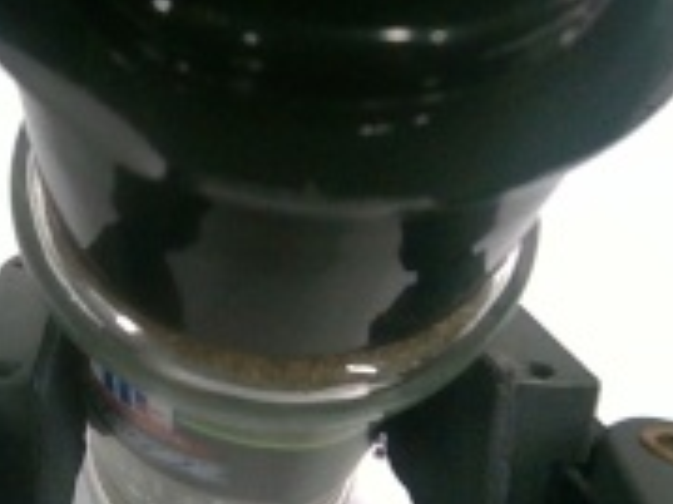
1. Order the spot at (110,272) and the spot at (125,453) by distance to the camera: which is closest?
The spot at (110,272)
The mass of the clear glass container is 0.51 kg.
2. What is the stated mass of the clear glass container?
The stated mass of the clear glass container is 0.51 kg.
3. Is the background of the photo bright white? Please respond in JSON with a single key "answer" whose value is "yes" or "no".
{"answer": "yes"}
4. ok so the spot at (283,159) and the spot at (152,426), which one is further away from the camera in this shot
The spot at (152,426)
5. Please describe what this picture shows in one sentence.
The picture is a blurry close-up of a glossy black rounded object positioned at the mouth of a clear glass container with a colourful label, with dark gripper parts on either side and a bright white background.
6. Depth of the spot at (637,246) from the viewer (metres)?
Approx. 0.163 metres
7. Please tell me the depth of the jar @ (219,464) as seen from the camera. Use metres.
Approx. 0.066 metres
